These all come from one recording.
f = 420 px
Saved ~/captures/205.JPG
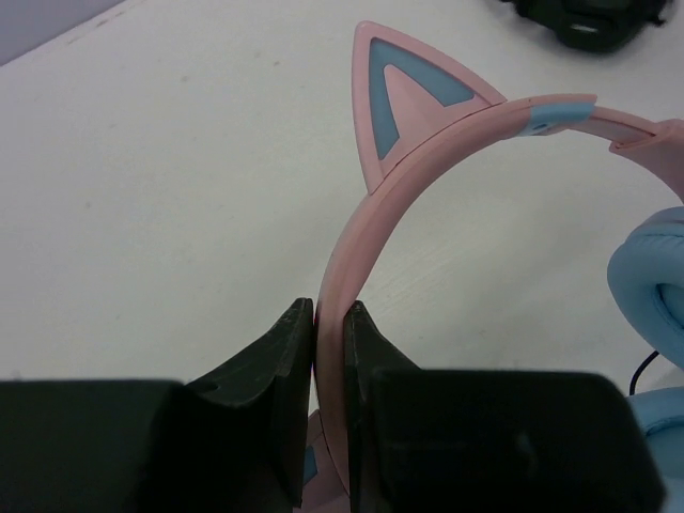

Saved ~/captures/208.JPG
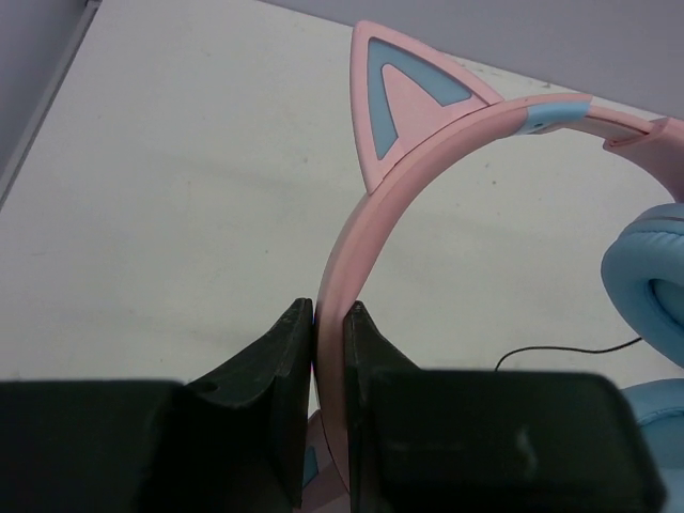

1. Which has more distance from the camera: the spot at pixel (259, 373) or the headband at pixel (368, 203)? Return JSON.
{"value": "headband at pixel (368, 203)"}
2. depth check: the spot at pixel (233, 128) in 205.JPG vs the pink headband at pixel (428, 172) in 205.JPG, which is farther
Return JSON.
{"value": "spot at pixel (233, 128) in 205.JPG"}
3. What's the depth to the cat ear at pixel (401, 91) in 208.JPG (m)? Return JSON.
{"value_m": 0.130}
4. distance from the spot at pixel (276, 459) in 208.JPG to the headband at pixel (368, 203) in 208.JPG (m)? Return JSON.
{"value_m": 0.079}
